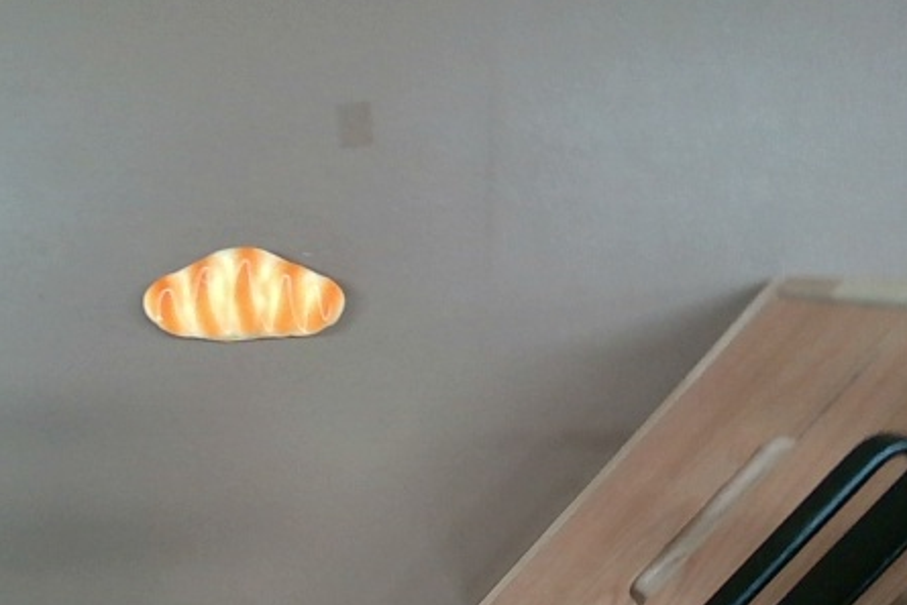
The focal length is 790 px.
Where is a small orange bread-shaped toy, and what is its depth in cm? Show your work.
Position in the image: (239, 294)
Edges: (143, 301), (338, 286)
Span in the image = sqrt((338 - 143)^2 + (301 - 286)^2) = 196 px
Actual span: about 13.1 cm
Distance = focal length * actual span / span in the image = 790 * 13.1 / 196 = 52.8 cm
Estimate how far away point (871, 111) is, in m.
0.537
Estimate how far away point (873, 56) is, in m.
0.531
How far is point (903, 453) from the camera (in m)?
0.317
